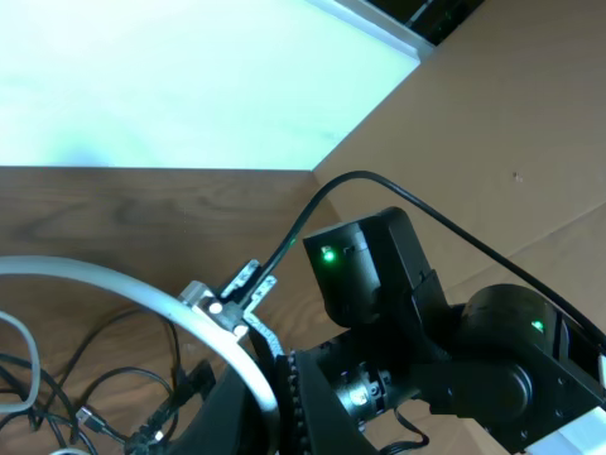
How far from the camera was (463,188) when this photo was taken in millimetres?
829

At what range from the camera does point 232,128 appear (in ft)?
2.337

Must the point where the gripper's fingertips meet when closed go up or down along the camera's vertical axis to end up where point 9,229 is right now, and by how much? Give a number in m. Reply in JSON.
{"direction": "up", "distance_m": 0.032}

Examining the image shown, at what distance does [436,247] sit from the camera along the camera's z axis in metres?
0.874

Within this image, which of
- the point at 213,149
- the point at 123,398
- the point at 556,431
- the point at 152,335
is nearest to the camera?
the point at 556,431

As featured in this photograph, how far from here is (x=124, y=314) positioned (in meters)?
0.511

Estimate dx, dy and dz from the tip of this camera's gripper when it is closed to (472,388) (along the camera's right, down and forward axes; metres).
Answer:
(0.094, 0.048, 0.119)

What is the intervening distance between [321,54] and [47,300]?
0.534m

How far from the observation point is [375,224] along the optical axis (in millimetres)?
245

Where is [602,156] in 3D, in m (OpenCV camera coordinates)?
(0.484, -0.116, 0.696)

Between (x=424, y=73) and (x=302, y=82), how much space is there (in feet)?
0.962

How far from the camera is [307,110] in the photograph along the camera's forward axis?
2.599 ft

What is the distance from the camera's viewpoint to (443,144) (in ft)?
2.758

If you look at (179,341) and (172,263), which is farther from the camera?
(172,263)

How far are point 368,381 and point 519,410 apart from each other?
78 mm

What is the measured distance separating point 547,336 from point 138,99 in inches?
20.61

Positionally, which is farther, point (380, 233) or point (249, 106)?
point (249, 106)

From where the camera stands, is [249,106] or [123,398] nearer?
[123,398]

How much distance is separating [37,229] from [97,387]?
0.213 m

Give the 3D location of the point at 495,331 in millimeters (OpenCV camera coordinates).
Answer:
(97, 53, 215)

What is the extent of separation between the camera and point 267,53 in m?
0.596

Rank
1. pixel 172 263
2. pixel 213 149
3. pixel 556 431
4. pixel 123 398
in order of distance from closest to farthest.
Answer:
1. pixel 556 431
2. pixel 123 398
3. pixel 172 263
4. pixel 213 149

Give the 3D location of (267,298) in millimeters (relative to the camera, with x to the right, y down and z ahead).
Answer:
(-63, 121, 698)

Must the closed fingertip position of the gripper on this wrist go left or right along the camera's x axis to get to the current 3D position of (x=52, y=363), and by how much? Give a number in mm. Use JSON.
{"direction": "left", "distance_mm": 265}

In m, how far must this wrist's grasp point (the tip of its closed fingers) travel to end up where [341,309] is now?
0.169

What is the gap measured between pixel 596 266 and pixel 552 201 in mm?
126

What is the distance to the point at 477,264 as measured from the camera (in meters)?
0.829
